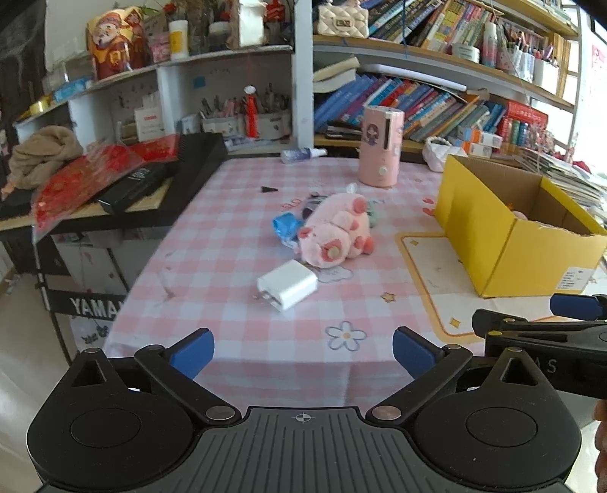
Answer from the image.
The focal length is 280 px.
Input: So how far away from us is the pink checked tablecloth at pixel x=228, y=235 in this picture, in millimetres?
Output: 419 mm.
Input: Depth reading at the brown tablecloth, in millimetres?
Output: There isn't a brown tablecloth in this view.
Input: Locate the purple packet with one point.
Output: This image doesn't seem to have a purple packet in it.
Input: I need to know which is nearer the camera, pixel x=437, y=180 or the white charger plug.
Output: The white charger plug.
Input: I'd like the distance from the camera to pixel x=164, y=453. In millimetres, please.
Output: 43 mm.
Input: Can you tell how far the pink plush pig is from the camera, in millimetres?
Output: 329 mm.
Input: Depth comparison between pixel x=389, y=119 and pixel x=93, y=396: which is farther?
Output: Pixel x=389, y=119.
